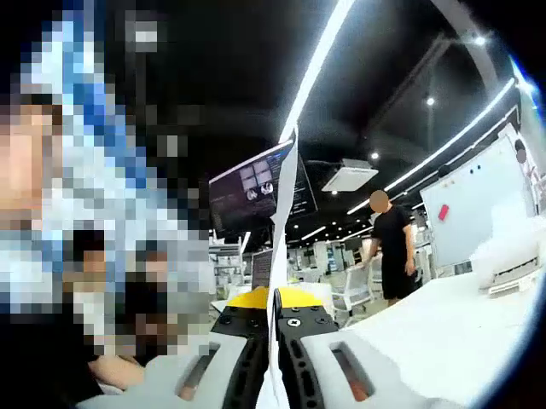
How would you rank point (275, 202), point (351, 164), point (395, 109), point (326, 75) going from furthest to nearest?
1. point (351, 164)
2. point (395, 109)
3. point (326, 75)
4. point (275, 202)

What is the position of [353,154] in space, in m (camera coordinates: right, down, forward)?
(1.479, -0.972, 2.994)

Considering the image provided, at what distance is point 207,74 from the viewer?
5.062 feet

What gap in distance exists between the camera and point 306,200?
0.770 m

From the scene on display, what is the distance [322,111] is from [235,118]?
3.932 feet

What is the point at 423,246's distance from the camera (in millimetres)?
2446

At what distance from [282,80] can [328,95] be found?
61.9cm

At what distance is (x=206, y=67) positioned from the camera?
145.4cm

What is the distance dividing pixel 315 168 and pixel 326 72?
1.831 meters

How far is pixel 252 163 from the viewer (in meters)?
0.879

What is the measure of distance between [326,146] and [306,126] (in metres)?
0.597

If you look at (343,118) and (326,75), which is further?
(343,118)

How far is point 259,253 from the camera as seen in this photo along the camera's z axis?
3.025ft

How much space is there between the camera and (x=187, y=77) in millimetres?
1506

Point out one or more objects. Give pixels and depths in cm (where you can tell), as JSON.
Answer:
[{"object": "white table", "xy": [444, 332]}, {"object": "whiteboard", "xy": [470, 195]}, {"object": "dark monitor", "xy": [252, 191], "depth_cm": 88.3}]

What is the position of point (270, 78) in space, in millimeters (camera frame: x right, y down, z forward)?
(-44, -1504, 1712)

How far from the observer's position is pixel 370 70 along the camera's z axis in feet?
4.822

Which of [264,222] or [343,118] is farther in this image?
[343,118]
